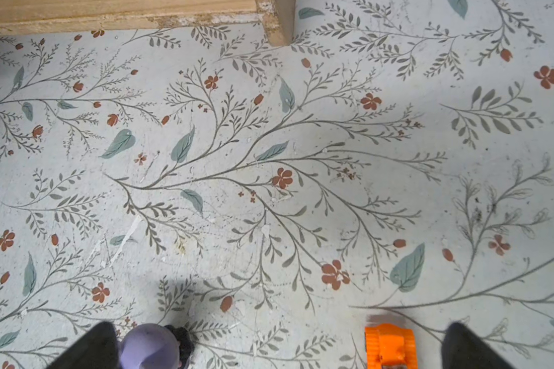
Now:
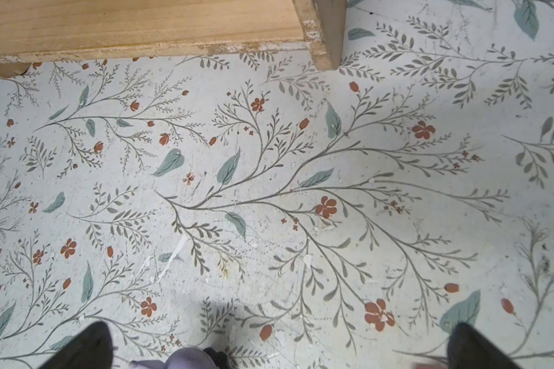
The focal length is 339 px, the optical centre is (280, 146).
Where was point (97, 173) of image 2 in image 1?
[37, 158]
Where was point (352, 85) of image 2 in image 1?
[304, 61]
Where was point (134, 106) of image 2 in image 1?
[77, 87]
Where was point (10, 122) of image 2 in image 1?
out of view
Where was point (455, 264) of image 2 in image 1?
[402, 221]
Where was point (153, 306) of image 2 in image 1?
[106, 291]
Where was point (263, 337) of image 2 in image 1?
[224, 308]
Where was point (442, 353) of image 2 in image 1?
[393, 303]
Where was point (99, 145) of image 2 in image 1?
[38, 129]
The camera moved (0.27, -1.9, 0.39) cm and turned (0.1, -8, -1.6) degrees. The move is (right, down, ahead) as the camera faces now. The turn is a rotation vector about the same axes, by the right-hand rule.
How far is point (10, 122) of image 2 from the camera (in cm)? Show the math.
Same point in image 1: out of view, so can't triangulate
Depth ≈ 39.8 cm
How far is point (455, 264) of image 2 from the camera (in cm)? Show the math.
Same point in image 1: (402, 221)
Lens distortion: small, but non-square pixels can throw off triangulation
Depth ≈ 22.1 cm
